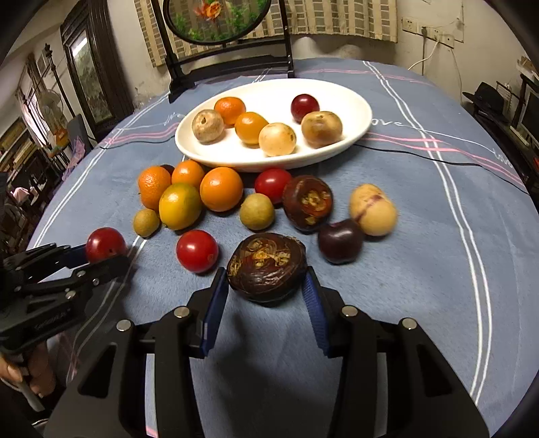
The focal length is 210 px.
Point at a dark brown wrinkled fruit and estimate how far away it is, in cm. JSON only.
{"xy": [266, 267], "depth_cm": 10.5}
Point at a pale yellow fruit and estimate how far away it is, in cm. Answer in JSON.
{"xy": [373, 212], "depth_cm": 12.3}
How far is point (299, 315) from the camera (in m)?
0.117
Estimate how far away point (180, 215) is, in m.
0.156
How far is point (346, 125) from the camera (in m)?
0.224
